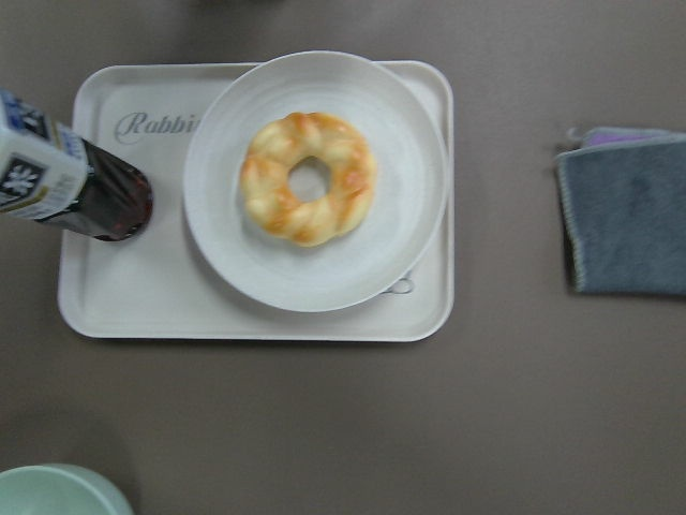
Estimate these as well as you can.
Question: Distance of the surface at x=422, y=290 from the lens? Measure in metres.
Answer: Depth: 0.384 metres.

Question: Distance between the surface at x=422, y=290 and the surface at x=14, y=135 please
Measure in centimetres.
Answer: Best guess: 27.9 centimetres.

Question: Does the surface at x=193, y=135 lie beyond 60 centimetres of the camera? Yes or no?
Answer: no

